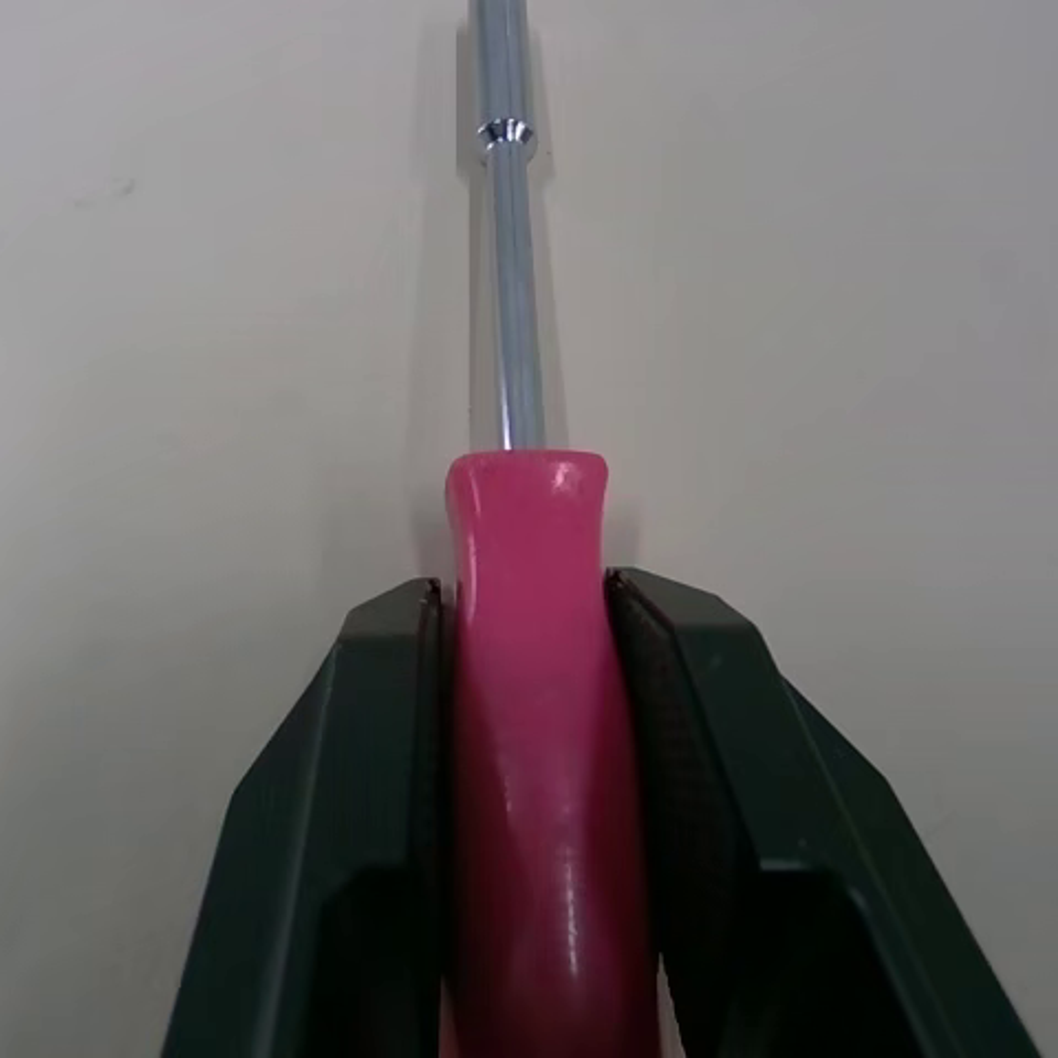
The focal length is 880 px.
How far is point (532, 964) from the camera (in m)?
0.07
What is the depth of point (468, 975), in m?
0.07
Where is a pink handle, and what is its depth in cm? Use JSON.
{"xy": [554, 926], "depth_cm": 7.0}
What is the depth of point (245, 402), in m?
0.12
